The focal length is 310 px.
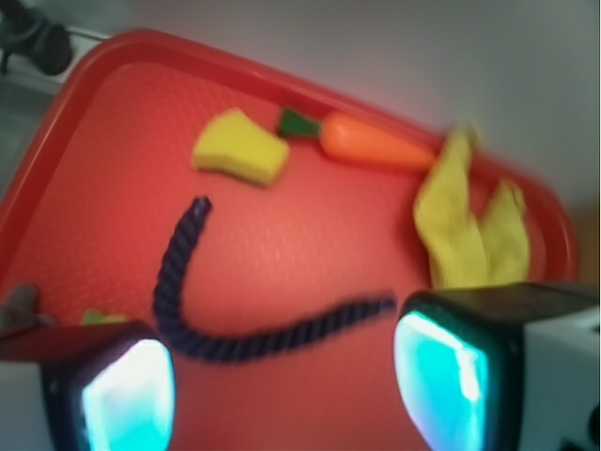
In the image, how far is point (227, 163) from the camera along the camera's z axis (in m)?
0.224

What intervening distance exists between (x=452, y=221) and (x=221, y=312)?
0.175 metres

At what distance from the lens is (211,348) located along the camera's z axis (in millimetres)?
210

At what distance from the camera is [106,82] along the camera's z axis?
0.245m

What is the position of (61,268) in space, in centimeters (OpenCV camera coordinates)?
(-16.5, 2.8, 21.8)

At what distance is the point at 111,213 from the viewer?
22.7 cm

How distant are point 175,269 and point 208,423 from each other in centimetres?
10.8

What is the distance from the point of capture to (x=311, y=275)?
0.225m

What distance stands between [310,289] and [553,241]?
19.4 cm

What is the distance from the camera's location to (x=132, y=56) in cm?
24.5

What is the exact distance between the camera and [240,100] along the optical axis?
24.6 centimetres

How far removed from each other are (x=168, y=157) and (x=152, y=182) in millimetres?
23

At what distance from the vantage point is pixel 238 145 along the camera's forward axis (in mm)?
221

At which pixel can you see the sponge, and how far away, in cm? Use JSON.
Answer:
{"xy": [241, 149], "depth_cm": 22.1}

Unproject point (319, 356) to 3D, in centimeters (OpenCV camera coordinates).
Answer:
(2.4, 8.9, 21.5)
